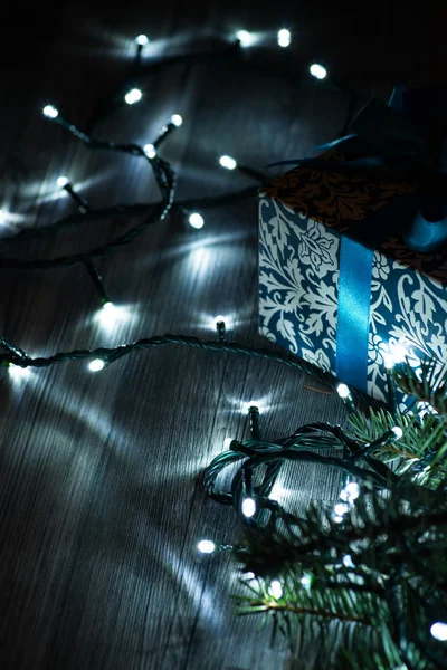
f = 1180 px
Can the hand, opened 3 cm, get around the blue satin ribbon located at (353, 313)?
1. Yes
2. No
1

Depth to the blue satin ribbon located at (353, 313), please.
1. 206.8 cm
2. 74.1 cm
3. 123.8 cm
2

